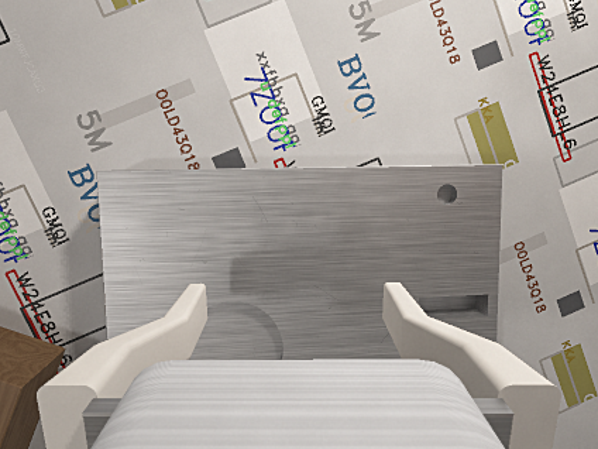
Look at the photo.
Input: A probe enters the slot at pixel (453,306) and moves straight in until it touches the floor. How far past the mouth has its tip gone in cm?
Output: 1.1
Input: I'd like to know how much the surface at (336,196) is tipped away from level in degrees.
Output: 0
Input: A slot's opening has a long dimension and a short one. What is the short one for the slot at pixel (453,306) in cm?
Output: 1.2
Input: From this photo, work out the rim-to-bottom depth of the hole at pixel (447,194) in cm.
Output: 0.6
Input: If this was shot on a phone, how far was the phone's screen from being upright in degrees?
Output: 80
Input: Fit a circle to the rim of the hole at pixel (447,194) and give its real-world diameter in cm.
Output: 1.1
